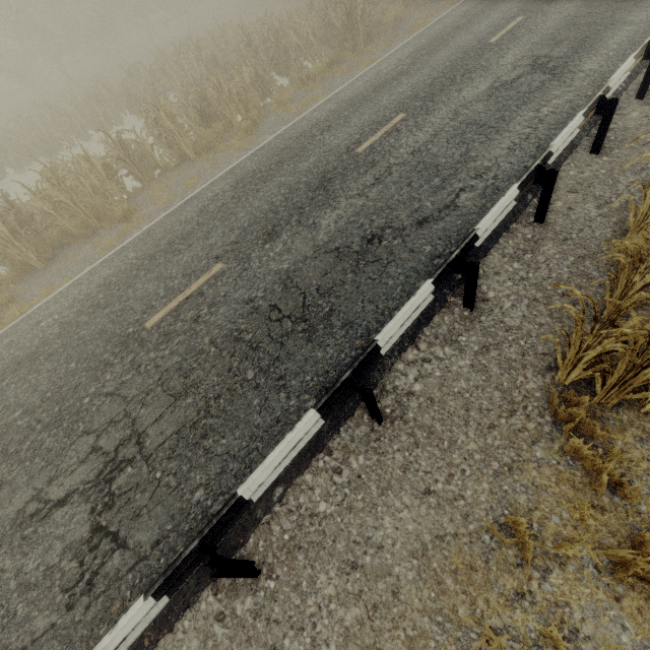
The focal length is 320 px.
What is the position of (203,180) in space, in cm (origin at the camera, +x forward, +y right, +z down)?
(956, -357, -426)

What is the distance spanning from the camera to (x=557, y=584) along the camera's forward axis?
2.71 m

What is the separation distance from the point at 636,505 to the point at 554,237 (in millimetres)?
3582

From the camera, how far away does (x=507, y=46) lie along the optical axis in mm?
8711

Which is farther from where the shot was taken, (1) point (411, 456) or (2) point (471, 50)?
(2) point (471, 50)

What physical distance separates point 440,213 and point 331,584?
17.6 feet

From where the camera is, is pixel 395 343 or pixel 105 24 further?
pixel 105 24

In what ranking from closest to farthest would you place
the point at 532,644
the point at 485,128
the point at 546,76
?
the point at 532,644
the point at 485,128
the point at 546,76

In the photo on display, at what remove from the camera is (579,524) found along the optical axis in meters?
2.89

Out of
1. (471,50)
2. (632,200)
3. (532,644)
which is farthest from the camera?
(471,50)

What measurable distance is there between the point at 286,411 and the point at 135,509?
209 cm

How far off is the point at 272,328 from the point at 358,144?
5319 mm

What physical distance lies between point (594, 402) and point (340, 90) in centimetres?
1111

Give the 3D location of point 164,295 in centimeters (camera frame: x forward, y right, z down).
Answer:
(617, -306, -57)

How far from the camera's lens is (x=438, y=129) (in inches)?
280

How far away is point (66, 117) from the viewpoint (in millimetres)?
16312

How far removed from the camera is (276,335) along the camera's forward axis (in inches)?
191

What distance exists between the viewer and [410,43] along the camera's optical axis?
11289 mm

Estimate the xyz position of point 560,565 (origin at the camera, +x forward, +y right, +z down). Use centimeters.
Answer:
(277, 200, 205)

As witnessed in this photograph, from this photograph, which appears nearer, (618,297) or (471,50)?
(618,297)

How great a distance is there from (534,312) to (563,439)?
64.5 inches

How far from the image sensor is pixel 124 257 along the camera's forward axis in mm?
7641

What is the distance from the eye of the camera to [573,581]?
270cm
